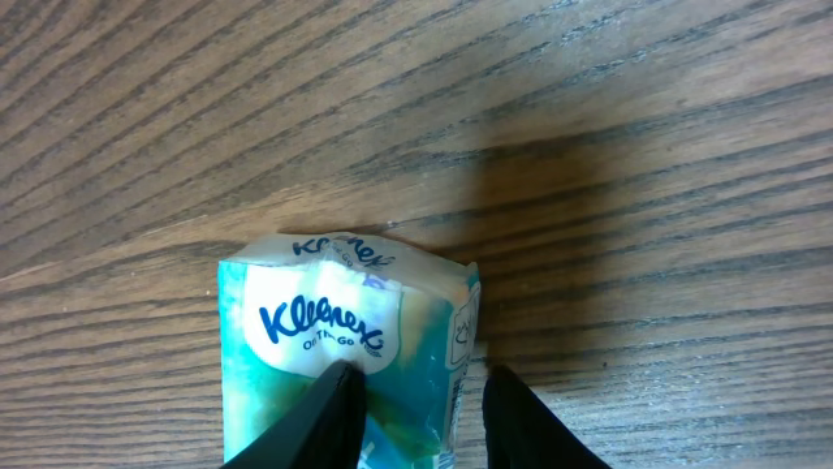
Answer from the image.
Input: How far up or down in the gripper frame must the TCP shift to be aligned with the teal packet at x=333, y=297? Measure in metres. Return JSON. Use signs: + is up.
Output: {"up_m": 0.024}
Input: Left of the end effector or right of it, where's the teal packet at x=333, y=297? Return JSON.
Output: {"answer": "left"}
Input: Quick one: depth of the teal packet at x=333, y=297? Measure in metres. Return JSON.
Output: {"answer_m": 0.084}
